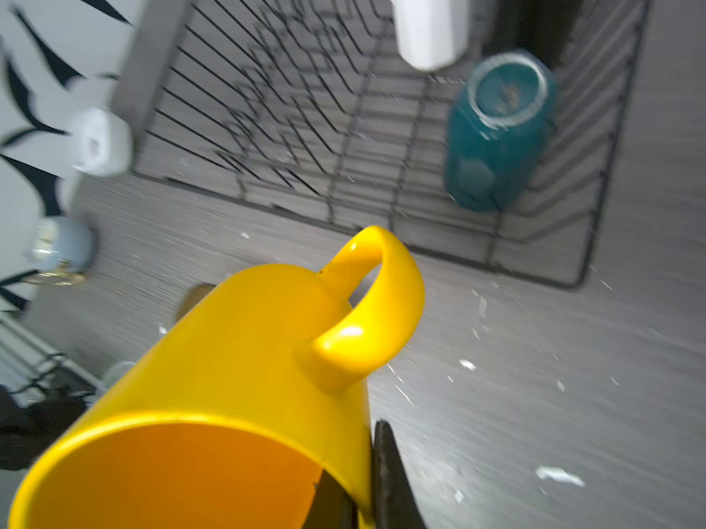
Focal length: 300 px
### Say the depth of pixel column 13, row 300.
58.6 centimetres

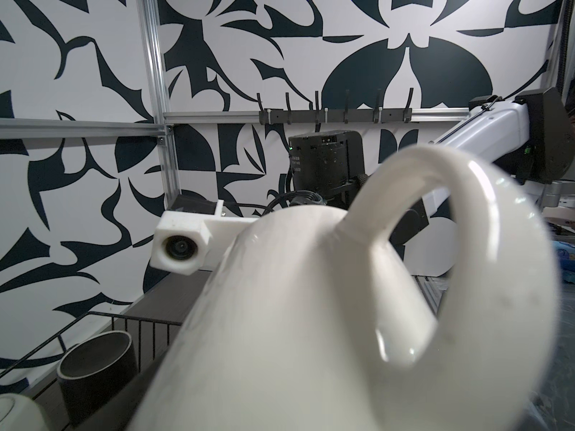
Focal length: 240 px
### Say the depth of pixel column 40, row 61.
47.9 centimetres

